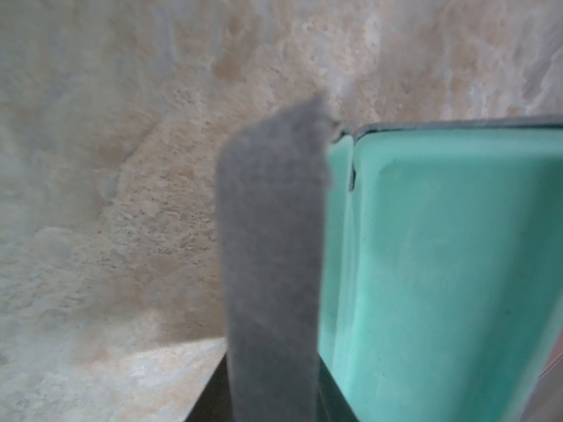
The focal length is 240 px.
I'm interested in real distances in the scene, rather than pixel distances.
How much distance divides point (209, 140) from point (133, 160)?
0.074 ft

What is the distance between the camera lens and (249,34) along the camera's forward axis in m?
0.070

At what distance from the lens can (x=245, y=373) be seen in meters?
0.073

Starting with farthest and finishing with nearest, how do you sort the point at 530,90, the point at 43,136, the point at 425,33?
1. the point at 530,90
2. the point at 425,33
3. the point at 43,136

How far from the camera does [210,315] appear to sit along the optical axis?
9.0 cm

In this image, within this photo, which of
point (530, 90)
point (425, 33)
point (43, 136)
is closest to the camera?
point (43, 136)

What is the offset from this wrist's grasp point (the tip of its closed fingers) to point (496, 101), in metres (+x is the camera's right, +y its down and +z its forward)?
(0.096, -0.098, 0.013)

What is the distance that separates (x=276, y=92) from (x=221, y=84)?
0.017 metres

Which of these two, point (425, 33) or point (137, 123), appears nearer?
point (137, 123)

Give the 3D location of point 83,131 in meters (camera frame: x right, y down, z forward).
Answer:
(-0.054, -0.020, 0.063)

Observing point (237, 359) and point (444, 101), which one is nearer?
point (237, 359)

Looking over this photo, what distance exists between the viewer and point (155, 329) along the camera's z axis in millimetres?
85

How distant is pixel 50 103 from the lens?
0.195ft

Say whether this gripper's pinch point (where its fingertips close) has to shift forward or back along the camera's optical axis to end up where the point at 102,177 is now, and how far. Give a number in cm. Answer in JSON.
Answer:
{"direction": "back", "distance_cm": 2.6}

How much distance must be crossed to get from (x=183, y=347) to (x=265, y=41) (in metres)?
0.105

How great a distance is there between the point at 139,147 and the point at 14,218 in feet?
0.126

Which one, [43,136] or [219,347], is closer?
[43,136]

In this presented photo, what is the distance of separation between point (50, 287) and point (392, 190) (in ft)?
0.395

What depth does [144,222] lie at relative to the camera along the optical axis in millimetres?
74

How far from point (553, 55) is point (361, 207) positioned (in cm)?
11.0

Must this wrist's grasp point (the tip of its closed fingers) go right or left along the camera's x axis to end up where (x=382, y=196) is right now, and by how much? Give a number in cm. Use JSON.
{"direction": "right", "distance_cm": 4.2}

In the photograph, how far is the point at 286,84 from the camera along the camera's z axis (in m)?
0.077

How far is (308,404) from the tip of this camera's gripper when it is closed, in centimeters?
2.6

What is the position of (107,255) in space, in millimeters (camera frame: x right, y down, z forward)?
(-56, 13, 73)

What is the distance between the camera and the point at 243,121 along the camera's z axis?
0.075 m

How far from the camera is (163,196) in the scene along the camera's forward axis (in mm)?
74

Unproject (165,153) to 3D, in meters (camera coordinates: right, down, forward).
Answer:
(-0.035, -0.016, 0.071)
